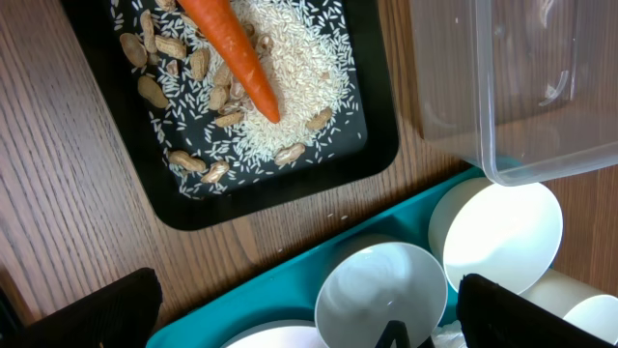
Under 9.2cm from my fingertips to the teal tray seen at (x=277, y=296)? Answer yes or no.
No
Would a 7cm advance of the TCP along its approach vector fall short of the black tray seen at (x=189, y=214)? Answer yes or no.
Yes
Say how far the tool tip is from the carrot seen at (x=210, y=14). Measure in cm.
Roughly 18.1cm
